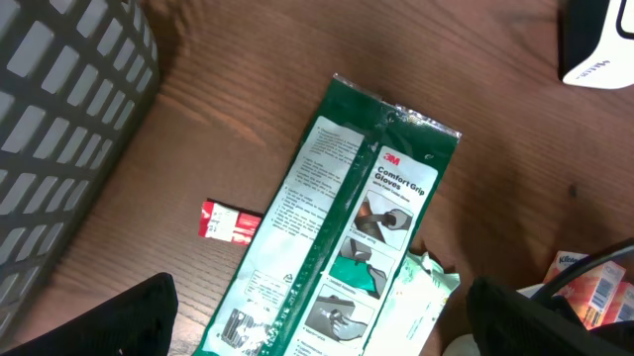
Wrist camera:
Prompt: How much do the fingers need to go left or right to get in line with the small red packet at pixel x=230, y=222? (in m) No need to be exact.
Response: 0.08 to the left

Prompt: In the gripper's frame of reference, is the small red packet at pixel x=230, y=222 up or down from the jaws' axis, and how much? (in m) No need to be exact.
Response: 0.10 down

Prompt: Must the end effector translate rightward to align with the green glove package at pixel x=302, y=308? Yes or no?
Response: no

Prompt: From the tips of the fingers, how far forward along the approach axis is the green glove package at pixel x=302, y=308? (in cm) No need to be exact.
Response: 13

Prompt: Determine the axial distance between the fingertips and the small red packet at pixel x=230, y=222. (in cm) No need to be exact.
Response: 18

